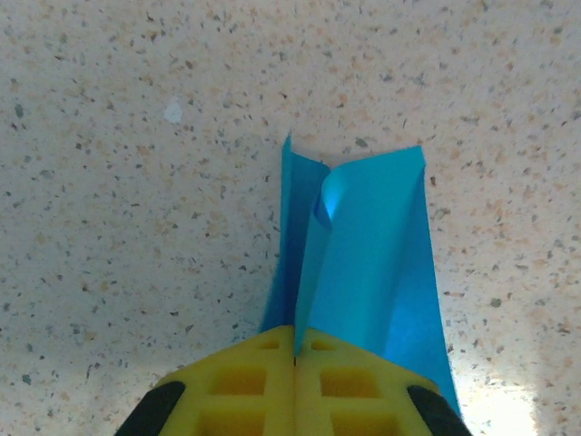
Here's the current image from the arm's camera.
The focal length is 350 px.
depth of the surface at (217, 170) 13.4 cm
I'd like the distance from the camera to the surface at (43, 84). 14.1 cm
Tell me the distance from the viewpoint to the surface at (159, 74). 13.8 cm
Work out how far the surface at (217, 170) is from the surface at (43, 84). 8.1 cm
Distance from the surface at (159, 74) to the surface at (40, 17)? 5.6 cm
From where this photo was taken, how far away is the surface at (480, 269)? 12.5 cm
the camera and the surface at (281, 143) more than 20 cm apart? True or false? False
